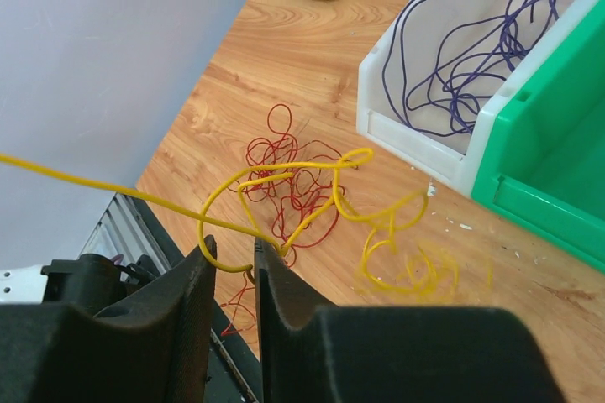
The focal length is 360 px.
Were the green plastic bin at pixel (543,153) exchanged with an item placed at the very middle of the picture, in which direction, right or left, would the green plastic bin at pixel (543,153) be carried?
Left.
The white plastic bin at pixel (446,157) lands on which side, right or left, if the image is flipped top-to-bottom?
Right.
